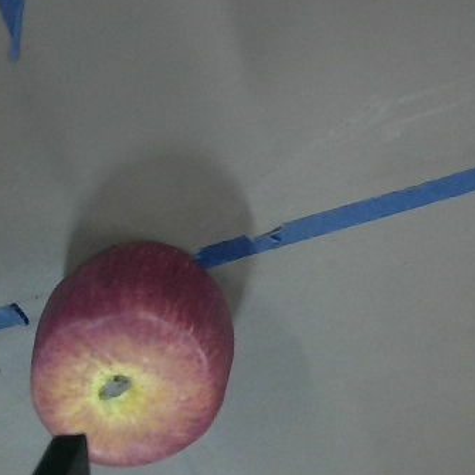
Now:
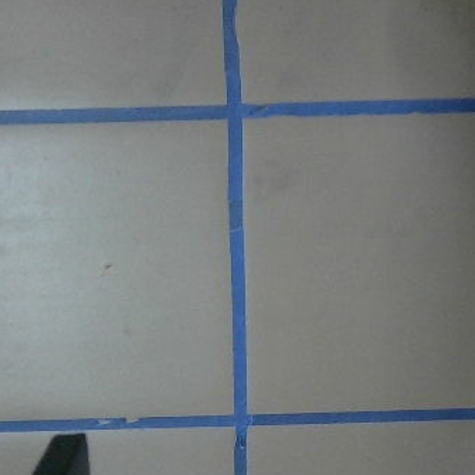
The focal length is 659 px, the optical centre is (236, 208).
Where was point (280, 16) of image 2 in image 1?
out of view
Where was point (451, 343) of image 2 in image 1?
out of view
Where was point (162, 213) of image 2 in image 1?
out of view
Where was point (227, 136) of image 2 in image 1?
out of view
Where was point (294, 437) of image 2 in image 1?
out of view
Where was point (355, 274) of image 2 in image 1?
out of view
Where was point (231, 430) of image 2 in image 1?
out of view
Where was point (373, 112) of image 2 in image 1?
out of view
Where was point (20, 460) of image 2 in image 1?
out of view
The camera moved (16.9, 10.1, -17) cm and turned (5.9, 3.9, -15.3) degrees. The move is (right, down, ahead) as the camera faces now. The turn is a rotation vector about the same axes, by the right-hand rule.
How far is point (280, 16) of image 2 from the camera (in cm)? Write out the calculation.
Match in image 1: out of view, so can't triangulate
Depth: about 42.3 cm
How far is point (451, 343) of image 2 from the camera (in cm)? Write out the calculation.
Match in image 1: out of view, so can't triangulate
Depth: about 49.0 cm
